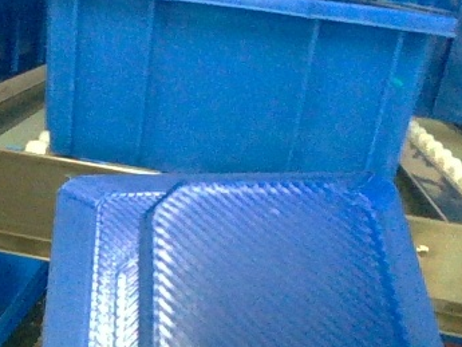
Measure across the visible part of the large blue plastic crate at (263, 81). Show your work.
Physical span ≈ 31.1 cm
Endpoints: (48, 63), (416, 94)
Apparent span = √((416 − 48)² + (94 − 63)²) = 369 px
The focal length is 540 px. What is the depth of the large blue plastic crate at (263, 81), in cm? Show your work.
Distance = focal length × physical span ÷ apparent span = 540 × 31.1 ÷ 369 = 45.5 cm
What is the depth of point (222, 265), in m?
0.06
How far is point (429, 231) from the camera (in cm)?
42.1
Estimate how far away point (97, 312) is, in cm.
6.4
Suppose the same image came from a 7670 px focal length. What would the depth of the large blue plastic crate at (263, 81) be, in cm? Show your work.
Distance = focal length × physical span ÷ apparent span = 7670 × 31.1 ÷ 369 = 646.4 cm
